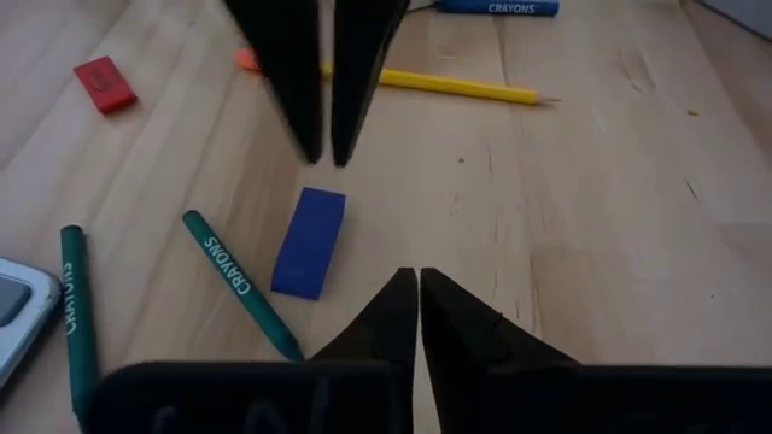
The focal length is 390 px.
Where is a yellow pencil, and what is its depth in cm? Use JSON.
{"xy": [446, 83], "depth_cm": 22.5}
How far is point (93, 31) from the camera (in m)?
0.251
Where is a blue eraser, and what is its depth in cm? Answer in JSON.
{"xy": [306, 241], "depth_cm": 16.7}
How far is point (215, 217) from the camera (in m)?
0.181
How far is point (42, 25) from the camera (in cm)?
25.1
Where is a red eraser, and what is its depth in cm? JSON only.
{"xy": [105, 83], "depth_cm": 21.7}
